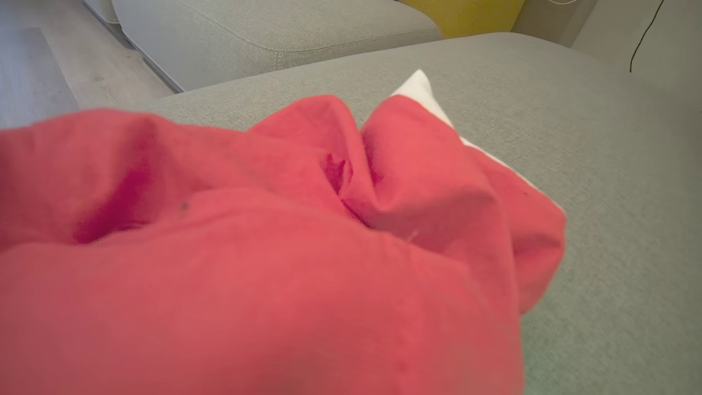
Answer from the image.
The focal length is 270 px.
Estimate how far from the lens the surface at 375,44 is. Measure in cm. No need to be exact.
around 54 centimetres

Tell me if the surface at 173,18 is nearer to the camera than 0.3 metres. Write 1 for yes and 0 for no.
0

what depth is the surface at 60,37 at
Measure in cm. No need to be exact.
around 129 centimetres

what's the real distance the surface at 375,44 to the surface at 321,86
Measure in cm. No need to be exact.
around 32 centimetres

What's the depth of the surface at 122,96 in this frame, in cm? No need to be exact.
around 94 centimetres

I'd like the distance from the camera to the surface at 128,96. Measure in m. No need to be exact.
around 0.94 metres

